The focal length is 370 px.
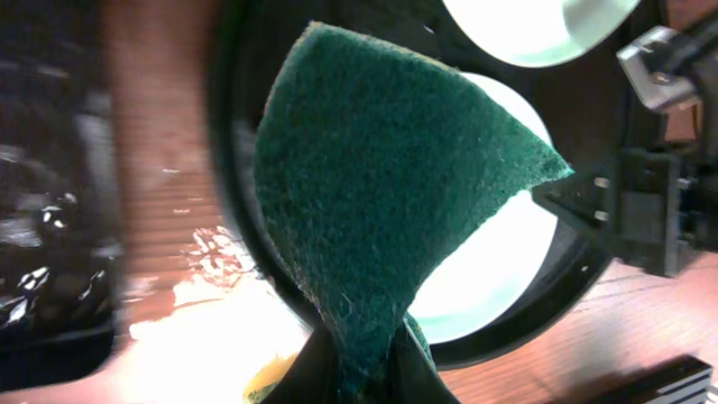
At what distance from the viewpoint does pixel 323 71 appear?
69mm

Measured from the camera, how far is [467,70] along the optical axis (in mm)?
248

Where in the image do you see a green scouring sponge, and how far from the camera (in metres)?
[381,202], 0.068 metres

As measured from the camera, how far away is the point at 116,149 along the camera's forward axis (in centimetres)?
18.7

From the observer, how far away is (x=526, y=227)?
29.0 centimetres

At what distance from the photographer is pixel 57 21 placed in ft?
0.55

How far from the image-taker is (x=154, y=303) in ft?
0.69

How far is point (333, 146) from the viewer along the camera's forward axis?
0.07m

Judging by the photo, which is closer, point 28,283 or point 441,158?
point 441,158

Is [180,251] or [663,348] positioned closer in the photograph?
[180,251]

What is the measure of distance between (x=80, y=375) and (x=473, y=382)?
28.6cm

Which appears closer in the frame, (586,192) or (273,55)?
(273,55)

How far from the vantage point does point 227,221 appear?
0.21 metres

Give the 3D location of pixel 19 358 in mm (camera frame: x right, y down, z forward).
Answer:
(-171, 78, 180)

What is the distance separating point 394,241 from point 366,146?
19mm

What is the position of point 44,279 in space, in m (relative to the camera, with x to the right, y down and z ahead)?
(-0.164, 0.040, 0.186)

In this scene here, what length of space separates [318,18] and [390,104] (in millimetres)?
165

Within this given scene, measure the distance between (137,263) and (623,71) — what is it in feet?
1.27
